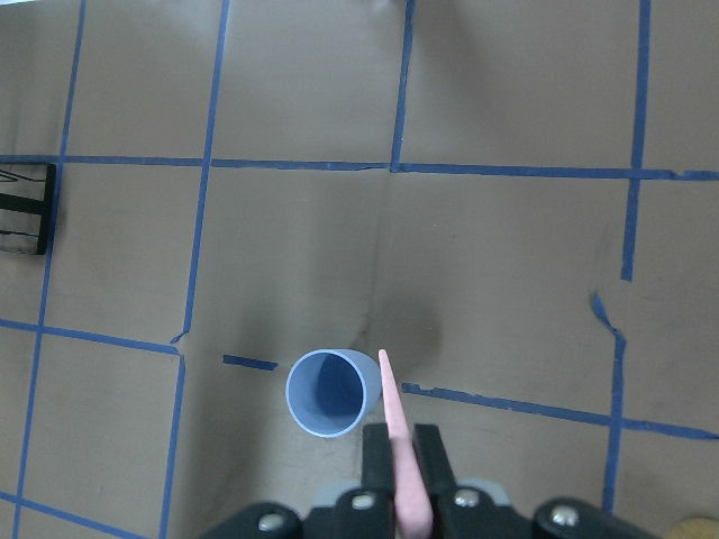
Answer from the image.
The distance from the camera to the spot at (37,505) is 69.8cm.
Between the spot at (236,225) and the spot at (348,421), the one more in the foreground is the spot at (348,421).
Along the camera's viewing axis, the spot at (329,291) is 58.9cm out.
Measured point to point, the spot at (387,108) and the spot at (236,225) are 22.7cm apart.
The spot at (444,176) lies at roughly 55.8cm from the camera.
The depth of the spot at (387,108) is 58.3cm.
The spot at (630,34) sits 50.9cm from the camera.
